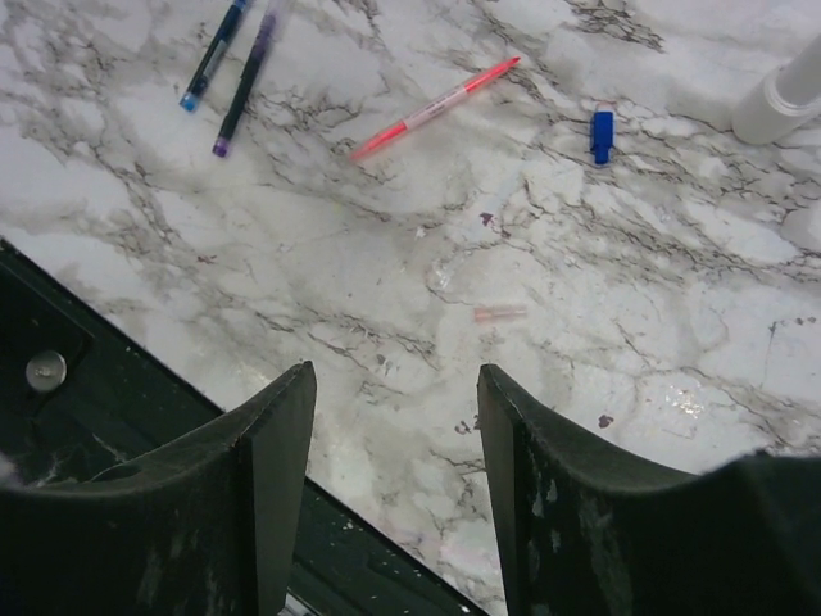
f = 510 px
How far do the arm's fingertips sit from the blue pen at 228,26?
about 350 millimetres
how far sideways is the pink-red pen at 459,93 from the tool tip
39 millimetres right
